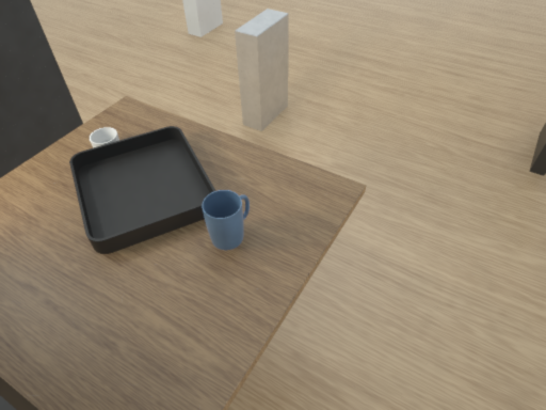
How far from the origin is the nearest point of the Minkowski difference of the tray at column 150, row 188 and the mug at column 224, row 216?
0.038m
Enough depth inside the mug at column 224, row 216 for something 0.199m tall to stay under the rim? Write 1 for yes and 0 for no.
0
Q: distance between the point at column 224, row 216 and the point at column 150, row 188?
0.239m
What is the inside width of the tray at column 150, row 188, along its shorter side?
0.293m
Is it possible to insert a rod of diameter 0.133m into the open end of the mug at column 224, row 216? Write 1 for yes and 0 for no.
0
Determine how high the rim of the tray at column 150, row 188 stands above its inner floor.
0.042m
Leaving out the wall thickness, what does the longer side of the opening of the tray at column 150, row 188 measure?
0.328m
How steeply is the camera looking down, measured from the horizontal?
47 degrees
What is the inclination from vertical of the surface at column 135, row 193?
90 degrees
